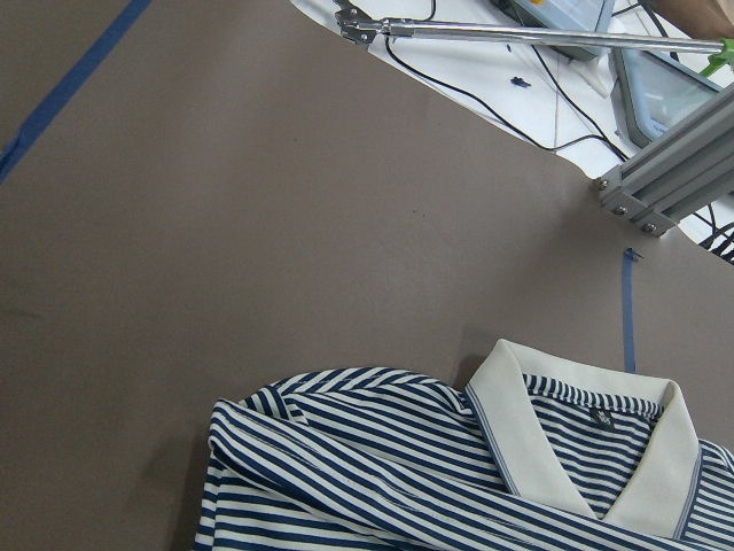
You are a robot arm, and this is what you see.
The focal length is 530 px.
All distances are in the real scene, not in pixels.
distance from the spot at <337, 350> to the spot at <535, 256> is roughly 179 millimetres
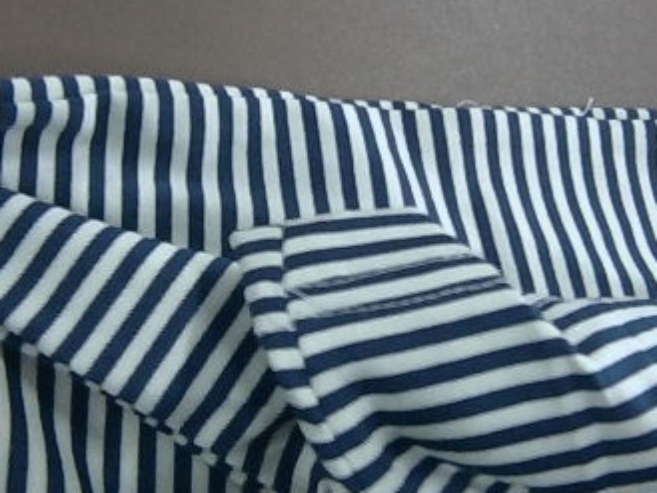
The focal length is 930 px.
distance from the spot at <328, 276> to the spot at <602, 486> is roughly 65 millimetres
